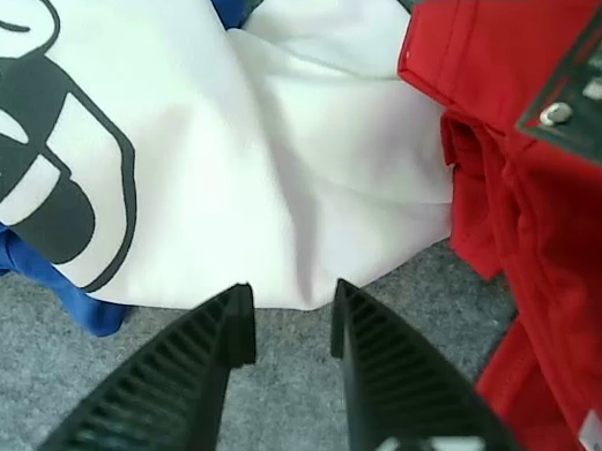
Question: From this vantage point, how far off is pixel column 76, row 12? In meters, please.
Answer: 0.160

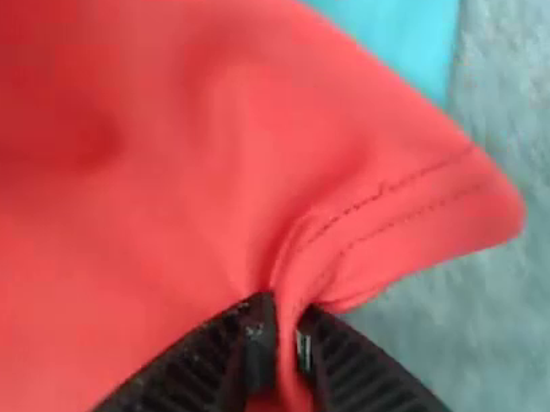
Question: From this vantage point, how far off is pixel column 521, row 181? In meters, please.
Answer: 0.128

